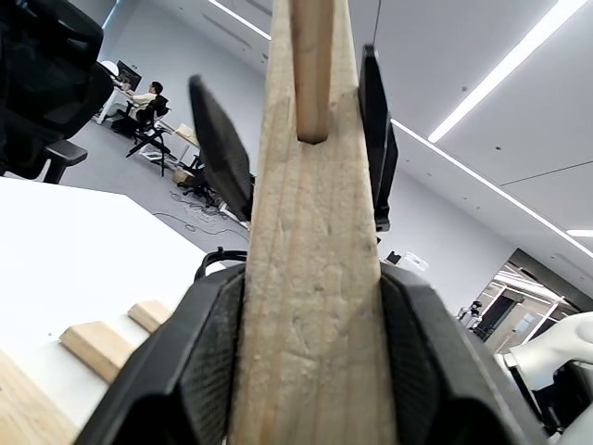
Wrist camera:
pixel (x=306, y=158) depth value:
99mm
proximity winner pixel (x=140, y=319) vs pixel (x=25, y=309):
Pixel (x=25, y=309)
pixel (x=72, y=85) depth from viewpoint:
991mm
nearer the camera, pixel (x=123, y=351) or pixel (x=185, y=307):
Pixel (x=185, y=307)
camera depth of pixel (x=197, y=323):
61mm
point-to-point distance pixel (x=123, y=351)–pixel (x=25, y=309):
111mm
